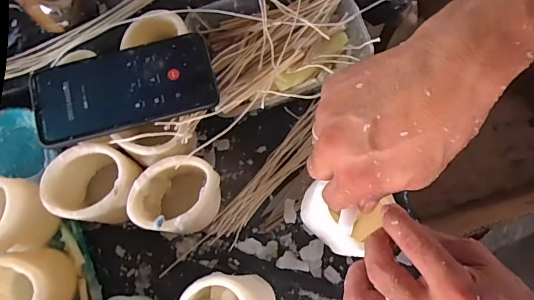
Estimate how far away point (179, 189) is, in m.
0.364
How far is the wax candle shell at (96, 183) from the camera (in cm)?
39.5
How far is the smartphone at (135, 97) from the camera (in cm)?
37.3
